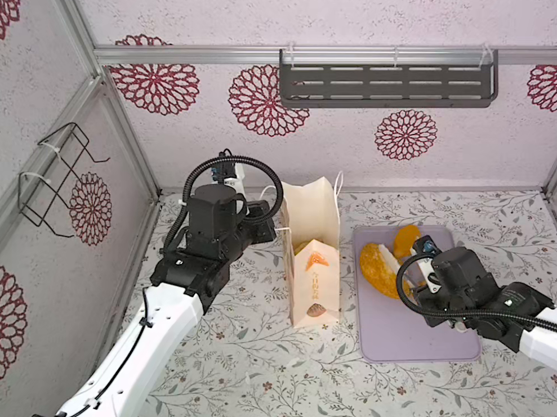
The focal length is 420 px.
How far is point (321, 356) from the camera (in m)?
0.92
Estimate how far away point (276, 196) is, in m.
0.61
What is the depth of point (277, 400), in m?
0.86
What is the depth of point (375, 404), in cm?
85.8
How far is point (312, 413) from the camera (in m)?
0.84
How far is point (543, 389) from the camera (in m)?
0.87
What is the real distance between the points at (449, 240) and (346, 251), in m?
0.28
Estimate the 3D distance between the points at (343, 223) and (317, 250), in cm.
38.0
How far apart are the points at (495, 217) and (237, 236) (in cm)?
81.1
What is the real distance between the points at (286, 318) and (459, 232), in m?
0.52
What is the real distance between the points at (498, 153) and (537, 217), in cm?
21.1
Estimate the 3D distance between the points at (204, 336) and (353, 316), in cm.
34.2
